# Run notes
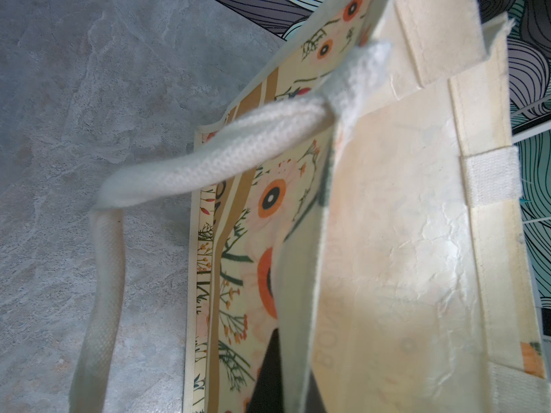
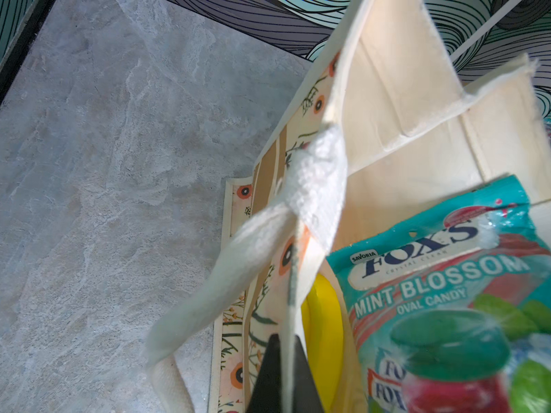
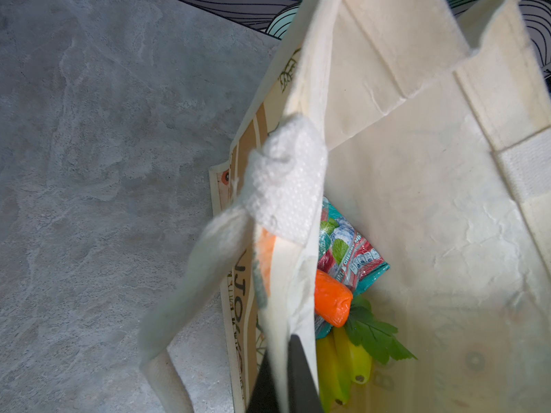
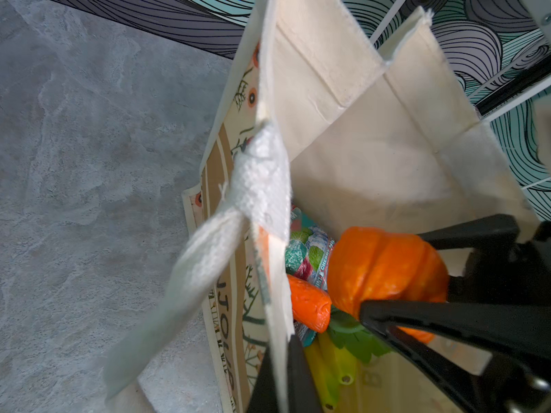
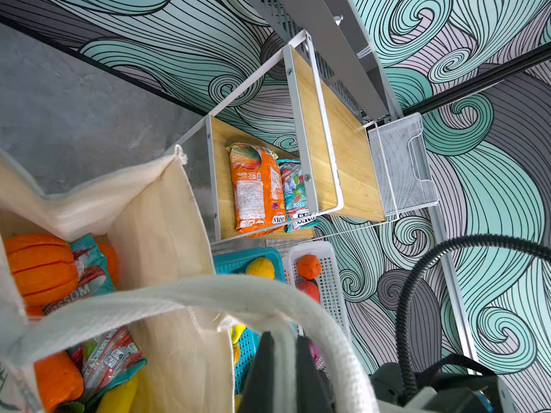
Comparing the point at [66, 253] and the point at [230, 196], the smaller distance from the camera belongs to the point at [66, 253].
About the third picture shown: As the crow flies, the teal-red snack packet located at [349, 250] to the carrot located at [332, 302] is 6.1 cm.
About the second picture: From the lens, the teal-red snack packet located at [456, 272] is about 11.0 cm away.
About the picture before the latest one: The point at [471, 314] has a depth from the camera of 9.7 cm.
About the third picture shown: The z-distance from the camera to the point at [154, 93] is 35.4 cm.
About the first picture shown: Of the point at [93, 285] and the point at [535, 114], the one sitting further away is the point at [535, 114].
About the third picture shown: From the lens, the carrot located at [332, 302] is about 22.7 cm away.
